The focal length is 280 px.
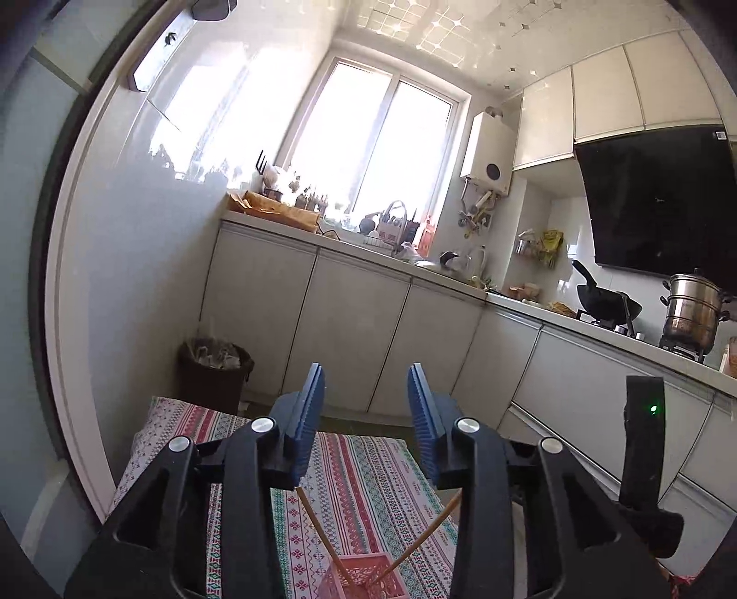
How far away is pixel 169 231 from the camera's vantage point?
561 millimetres

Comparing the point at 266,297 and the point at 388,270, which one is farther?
the point at 388,270

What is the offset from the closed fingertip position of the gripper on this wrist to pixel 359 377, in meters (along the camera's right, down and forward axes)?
(-0.040, 0.300, 1.102)

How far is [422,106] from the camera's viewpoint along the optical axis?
173.7 centimetres

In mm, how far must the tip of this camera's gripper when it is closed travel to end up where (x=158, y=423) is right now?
551

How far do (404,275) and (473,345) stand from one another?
0.505 meters

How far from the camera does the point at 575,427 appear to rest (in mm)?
663

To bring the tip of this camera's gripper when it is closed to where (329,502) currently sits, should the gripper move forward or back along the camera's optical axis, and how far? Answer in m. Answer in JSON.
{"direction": "forward", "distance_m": 0.292}

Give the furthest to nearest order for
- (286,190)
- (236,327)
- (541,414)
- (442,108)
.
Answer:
(442,108)
(286,190)
(236,327)
(541,414)

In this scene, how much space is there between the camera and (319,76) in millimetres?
1500

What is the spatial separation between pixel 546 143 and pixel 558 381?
1290 millimetres

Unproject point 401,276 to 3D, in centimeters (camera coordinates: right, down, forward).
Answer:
(13.8, -10.7, 118.8)

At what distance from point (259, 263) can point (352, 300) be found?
1.314ft

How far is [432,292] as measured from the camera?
123.7 centimetres

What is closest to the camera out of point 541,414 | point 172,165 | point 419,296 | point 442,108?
point 172,165

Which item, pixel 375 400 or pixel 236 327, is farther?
pixel 375 400

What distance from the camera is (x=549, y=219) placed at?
5.258 ft

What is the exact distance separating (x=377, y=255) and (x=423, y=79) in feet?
5.342

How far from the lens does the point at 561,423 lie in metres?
0.722

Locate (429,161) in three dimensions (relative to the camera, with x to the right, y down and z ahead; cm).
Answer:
(43.4, -99.8, 181.9)

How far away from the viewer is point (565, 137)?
1.045 m

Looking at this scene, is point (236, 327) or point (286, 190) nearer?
point (236, 327)

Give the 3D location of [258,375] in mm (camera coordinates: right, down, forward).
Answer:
(-470, 317, 1122)

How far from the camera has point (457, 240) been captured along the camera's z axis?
181.7 cm

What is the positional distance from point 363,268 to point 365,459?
0.746 meters

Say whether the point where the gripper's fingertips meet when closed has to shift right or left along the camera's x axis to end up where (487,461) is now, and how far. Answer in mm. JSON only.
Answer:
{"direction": "right", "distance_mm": 29}

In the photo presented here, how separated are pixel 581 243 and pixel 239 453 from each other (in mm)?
1865
